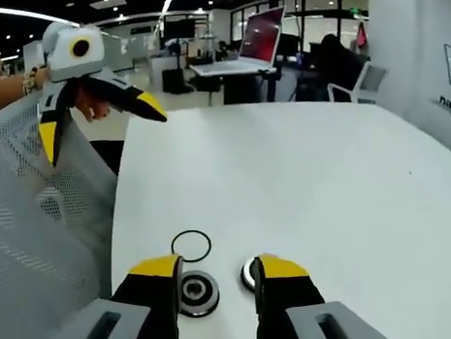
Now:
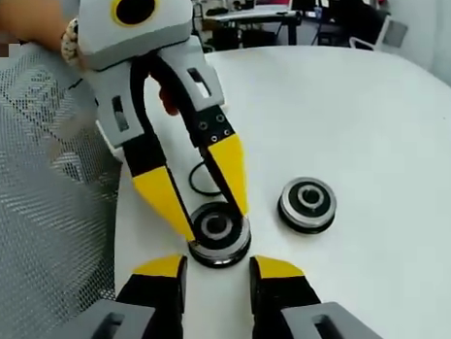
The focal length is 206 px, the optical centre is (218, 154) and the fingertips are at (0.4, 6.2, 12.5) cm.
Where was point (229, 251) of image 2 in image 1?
[204, 308]
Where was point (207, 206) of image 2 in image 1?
[186, 274]
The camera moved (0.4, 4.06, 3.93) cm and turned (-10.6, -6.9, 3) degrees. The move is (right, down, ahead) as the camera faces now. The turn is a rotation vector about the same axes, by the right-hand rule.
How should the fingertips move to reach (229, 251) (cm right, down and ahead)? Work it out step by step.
In image 1: (204, 308)
Lens distortion: too large to triangulate
Depth: about 11.3 cm
Right of the camera: about 0.7 cm
Down from the camera: about 5.7 cm
Offset = (right, down, depth) - fingertips = (0.7, 5.7, 11.3) - (0.4, 6.2, 12.5) = (0.3, -0.5, -1.2) cm
Would the fingertips close on that exact spot? yes
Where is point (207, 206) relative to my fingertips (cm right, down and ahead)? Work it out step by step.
In image 1: (186, 274)
Lens distortion: too large to triangulate
Depth: about 13.8 cm
Right of the camera = (x - centre x) * depth / focal length = (207 - 218) * 13.8 / 206 = -0.7 cm
Down from the camera = (y - centre y) * depth / focal length = (206 - 154) * 13.8 / 206 = 3.5 cm
Offset = (right, down, depth) - fingertips = (-0.7, 3.5, 13.8) - (0.4, 6.2, 12.5) = (-1.1, -2.7, 1.3) cm
Would the fingertips close on that exact spot? no
